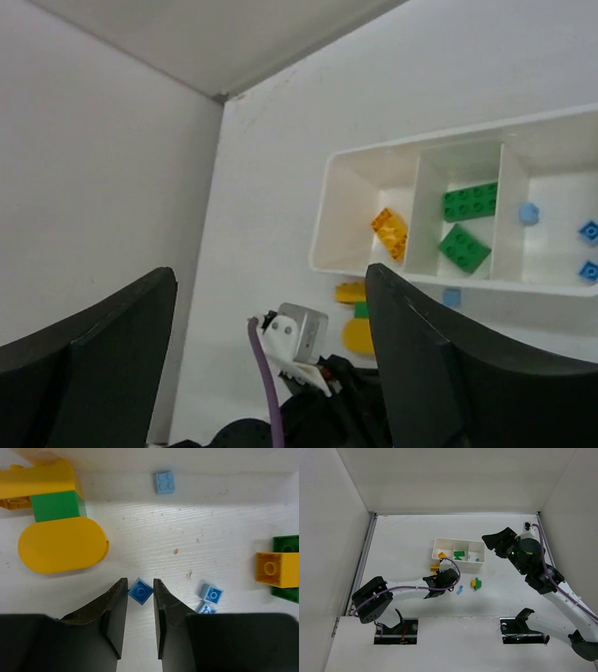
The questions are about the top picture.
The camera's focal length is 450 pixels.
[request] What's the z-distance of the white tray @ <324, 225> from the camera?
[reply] It's about 20.3 inches away.
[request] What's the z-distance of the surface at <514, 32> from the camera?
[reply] It's about 19.6 inches away.
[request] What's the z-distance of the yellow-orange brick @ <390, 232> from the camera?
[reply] It's about 20.6 inches away.
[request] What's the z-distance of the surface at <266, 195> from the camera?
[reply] It's about 29.8 inches away.
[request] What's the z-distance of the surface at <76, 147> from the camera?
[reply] It's about 31.5 inches away.
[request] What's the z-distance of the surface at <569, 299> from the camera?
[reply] It's about 15.5 inches away.
